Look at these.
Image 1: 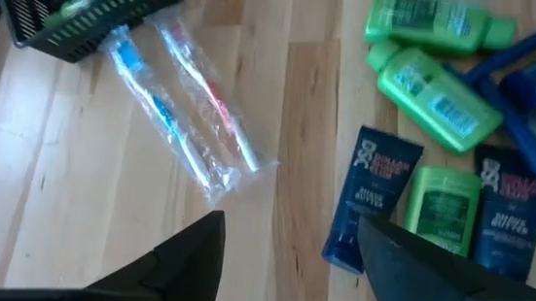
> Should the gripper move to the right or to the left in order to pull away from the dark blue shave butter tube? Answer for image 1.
left
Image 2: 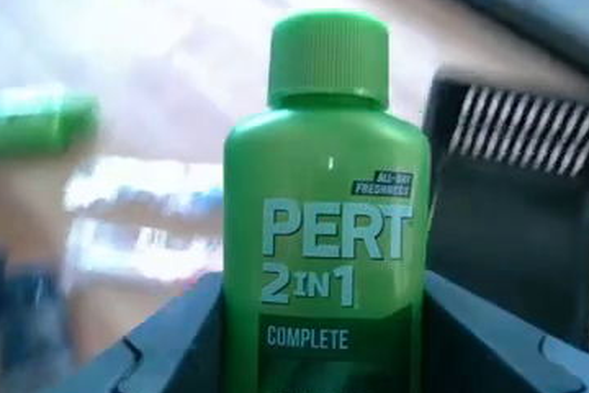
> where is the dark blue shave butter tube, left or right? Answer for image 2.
left
